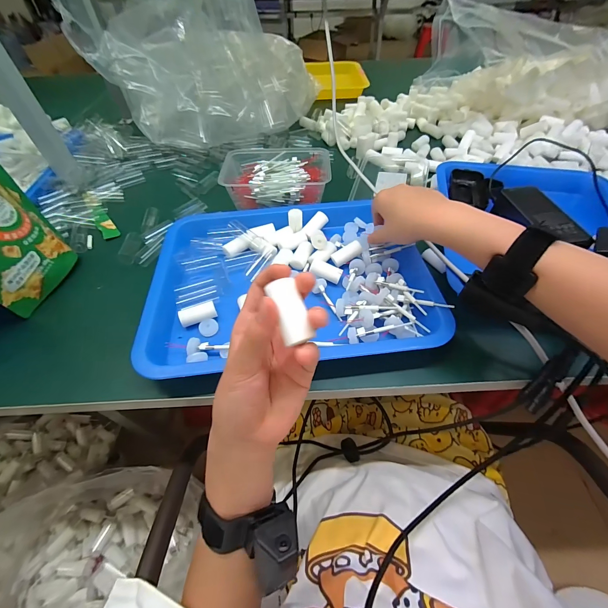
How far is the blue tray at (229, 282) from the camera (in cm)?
38.1
